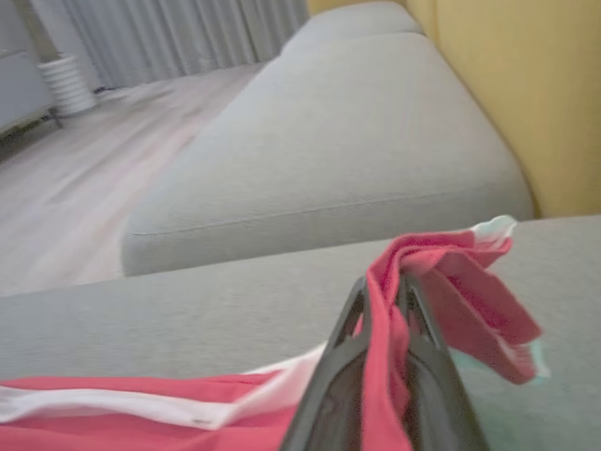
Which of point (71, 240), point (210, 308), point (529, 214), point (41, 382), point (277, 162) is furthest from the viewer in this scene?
point (71, 240)

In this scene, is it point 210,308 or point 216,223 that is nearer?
point 210,308

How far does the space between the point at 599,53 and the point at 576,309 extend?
10.26 inches

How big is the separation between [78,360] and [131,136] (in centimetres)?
222.5

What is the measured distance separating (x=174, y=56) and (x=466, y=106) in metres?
3.387

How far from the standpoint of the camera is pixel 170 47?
350.7cm

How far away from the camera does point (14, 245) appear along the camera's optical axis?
58.96 inches

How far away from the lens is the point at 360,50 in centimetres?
109.3

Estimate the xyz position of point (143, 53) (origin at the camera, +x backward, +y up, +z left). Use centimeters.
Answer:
(-357.1, 138.6, 124.3)

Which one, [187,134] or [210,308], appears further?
[187,134]

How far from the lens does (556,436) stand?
157 millimetres

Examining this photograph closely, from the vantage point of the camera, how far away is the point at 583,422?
15.7 centimetres

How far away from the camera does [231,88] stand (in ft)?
9.079

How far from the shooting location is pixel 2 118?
248.0cm

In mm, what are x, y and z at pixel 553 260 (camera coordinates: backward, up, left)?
(-262, -25, -188)

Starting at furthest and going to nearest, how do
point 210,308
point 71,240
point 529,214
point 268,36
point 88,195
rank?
1. point 268,36
2. point 88,195
3. point 71,240
4. point 529,214
5. point 210,308

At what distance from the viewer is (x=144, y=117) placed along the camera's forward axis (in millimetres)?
2642

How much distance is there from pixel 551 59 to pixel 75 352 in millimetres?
523

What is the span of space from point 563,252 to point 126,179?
176.0cm

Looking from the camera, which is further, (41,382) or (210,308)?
(210,308)

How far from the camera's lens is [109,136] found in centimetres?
241.5

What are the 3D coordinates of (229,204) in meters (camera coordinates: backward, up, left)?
(-0.536, 0.026, 0.089)

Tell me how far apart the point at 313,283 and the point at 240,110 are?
1.972 feet
